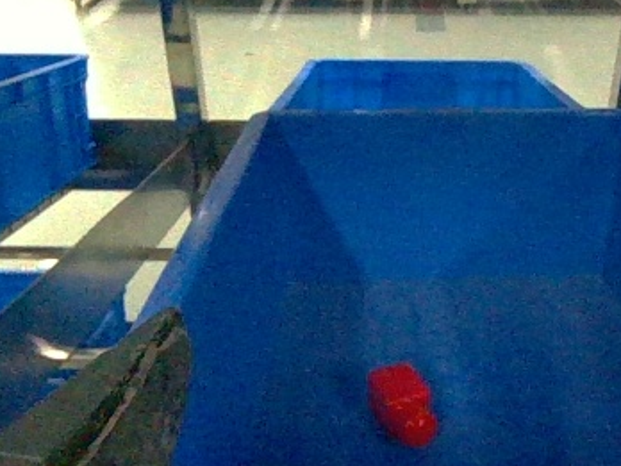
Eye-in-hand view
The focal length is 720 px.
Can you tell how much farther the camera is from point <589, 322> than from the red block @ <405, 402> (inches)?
Close to 5.1 inches.
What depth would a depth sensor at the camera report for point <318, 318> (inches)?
25.3 inches from the camera.
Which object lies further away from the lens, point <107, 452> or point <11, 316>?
Point <11, 316>.
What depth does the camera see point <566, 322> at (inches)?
It's 24.3 inches away.
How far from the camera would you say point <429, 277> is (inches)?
Point <429, 277> sits about 27.5 inches away.
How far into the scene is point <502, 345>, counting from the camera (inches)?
About 23.4 inches.
